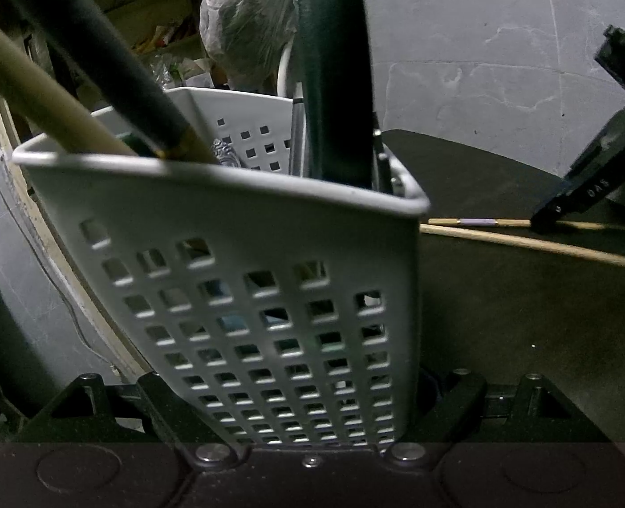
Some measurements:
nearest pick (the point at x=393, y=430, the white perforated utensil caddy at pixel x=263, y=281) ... the white perforated utensil caddy at pixel x=263, y=281
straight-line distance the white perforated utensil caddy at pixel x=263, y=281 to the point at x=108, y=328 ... 99.9 centimeters
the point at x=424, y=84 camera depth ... 53.3 centimeters
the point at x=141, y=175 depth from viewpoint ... 4.9 centimeters
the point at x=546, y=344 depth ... 16.9 centimeters
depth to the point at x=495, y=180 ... 37.5 centimeters
